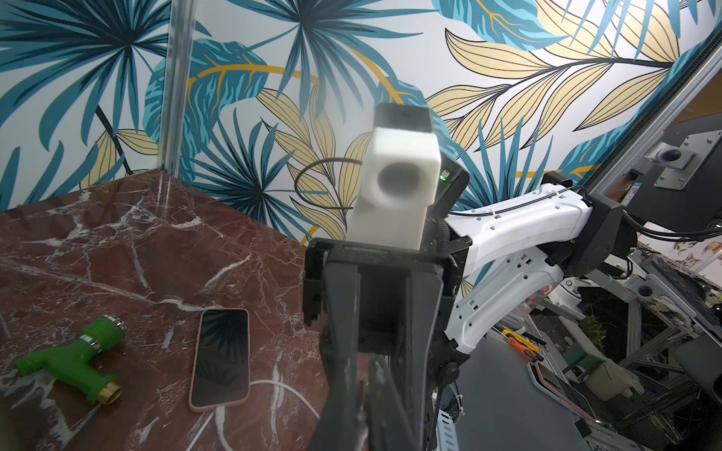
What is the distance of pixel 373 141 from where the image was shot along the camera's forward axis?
0.11 meters

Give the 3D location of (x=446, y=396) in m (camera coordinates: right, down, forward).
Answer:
(0.177, 0.329, 0.514)

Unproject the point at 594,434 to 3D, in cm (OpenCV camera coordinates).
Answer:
(56.2, 47.3, 60.3)

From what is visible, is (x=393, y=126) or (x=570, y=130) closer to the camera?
(x=393, y=126)

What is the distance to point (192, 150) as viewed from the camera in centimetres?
71.6

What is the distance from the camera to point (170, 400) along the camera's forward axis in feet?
1.07

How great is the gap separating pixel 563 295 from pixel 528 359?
57.4 cm

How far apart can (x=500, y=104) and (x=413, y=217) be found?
57.6 cm

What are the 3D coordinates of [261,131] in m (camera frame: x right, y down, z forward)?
(-0.263, -0.230, 0.669)

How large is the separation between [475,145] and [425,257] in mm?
546

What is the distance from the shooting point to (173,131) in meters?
0.68

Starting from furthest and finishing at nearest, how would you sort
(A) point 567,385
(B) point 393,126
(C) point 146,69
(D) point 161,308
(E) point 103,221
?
(A) point 567,385 > (C) point 146,69 > (E) point 103,221 > (D) point 161,308 > (B) point 393,126

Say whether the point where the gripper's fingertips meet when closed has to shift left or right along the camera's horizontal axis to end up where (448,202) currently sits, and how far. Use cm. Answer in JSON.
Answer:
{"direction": "right", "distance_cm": 7.9}

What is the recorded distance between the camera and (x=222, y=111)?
2.173 feet

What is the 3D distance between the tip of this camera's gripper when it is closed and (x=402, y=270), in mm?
67

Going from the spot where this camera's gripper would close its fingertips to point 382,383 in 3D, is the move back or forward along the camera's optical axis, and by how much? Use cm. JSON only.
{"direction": "back", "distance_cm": 2.0}

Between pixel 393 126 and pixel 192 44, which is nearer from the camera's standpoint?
pixel 393 126

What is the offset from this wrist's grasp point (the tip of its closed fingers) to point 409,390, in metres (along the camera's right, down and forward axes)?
(0.020, 0.014, 0.009)

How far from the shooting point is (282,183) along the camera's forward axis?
28.30 inches

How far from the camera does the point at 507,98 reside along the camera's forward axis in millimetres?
565

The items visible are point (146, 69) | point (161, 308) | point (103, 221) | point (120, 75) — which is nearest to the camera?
point (161, 308)

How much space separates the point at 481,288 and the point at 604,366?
2618mm

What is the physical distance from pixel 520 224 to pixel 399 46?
458 mm

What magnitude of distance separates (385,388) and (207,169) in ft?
2.70

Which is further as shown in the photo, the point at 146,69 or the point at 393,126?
the point at 146,69

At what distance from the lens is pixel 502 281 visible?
403 mm

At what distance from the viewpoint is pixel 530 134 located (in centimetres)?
59.1
